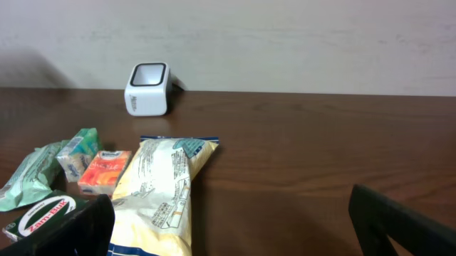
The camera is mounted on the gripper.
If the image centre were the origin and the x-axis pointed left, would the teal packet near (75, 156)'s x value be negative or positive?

positive

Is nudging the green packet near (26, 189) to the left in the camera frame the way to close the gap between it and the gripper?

no

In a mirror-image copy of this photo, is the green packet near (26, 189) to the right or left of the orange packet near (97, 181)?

right

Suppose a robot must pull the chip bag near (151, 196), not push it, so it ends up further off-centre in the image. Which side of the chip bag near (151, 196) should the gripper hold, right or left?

left

